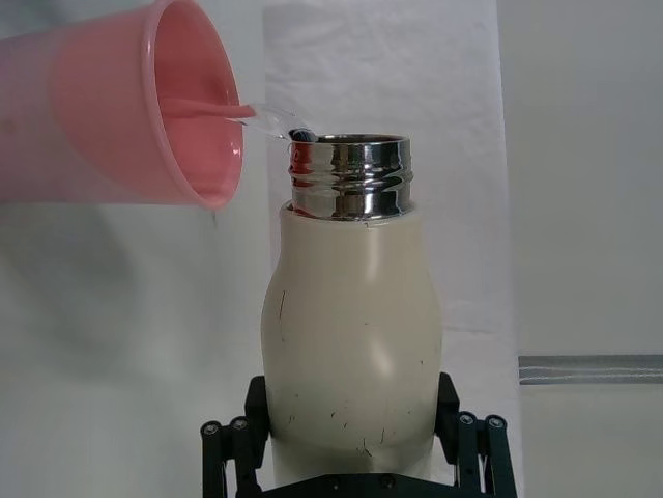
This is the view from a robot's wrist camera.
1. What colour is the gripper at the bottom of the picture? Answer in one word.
Black
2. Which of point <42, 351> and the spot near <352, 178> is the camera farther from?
point <42, 351>
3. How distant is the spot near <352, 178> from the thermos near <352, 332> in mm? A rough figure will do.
49
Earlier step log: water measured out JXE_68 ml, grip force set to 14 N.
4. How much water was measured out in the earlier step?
JXE_68 ml
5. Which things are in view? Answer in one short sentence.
A tilted pink cup, a cream bottle with a shiny metal neck, a black gripper and a white sheet are in view.
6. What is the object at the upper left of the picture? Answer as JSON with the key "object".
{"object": "cup"}
